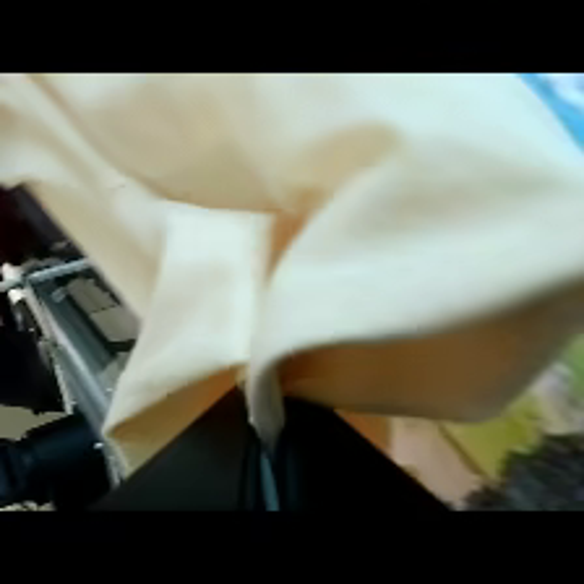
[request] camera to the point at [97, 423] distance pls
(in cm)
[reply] The camera is 75.0 centimetres from the point at [97, 423].
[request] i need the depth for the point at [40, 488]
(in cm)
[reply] Around 75.4 centimetres.
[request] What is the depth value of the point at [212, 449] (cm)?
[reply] Roughly 11.9 centimetres from the viewpoint.
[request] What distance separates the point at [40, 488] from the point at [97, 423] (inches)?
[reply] About 4.3 inches.
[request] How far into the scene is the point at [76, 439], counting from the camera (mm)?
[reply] That's 767 millimetres.
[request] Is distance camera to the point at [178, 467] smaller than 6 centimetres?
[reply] no
